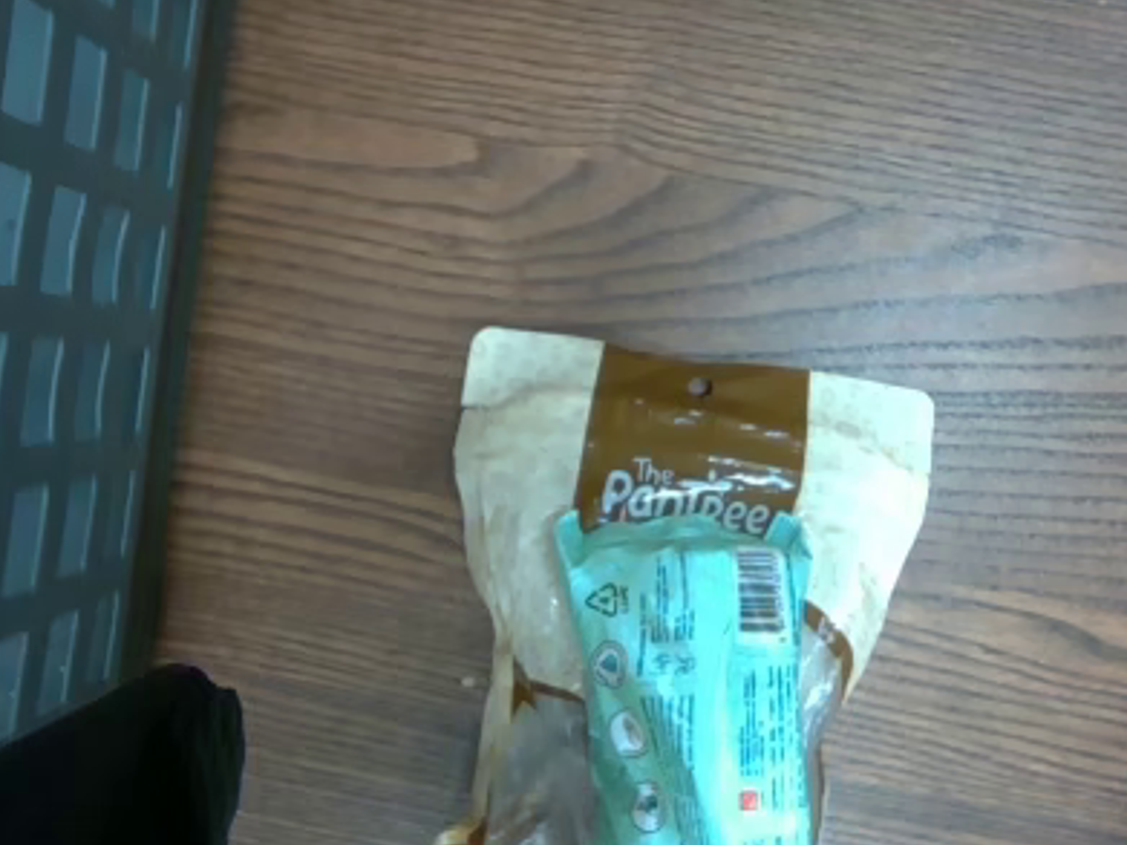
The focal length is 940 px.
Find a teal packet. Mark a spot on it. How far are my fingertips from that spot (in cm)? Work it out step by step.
Where the fingertips would meet: pixel (667, 722), depth: about 9.5 cm
Teal packet: pixel (684, 586), depth: about 26.7 cm
Ahead = object depth - fingertip depth = 26.7 - 9.5 = 17.2 cm
Right of the fingertips: about 0.3 cm
Down from the fingertips: about 2.2 cm
Total distance = sqrt(ahead^2 + right^2 + down^2) = sqrt(17.2^2 + 0.3^2 + 2.2^2) = 17.3 cm
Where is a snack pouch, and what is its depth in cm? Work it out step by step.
Pixel: (652, 465)
Opposite edges: (493, 621), (869, 654)
Size in pixels = sqrt((869 - 493)^2 + (654 - 621)^2) = 377 px
Physical size: about 12.2 cm
Distance = focal length * physical size / size in pixels = 940 * 12.2 / 377 = 30.4 cm
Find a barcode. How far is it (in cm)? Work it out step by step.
Pixel: (762, 560)
Opposite edges: (762, 549), (762, 633)
Size in pixels = 633 - 549 = 84 px
Physical size: about 2.4 cm
Distance = focal length * physical size / size in pixels = 940 * 2.4 / 84 = 26.9 cm
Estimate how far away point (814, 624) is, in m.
0.295
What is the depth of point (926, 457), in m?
0.312
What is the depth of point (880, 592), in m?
0.308
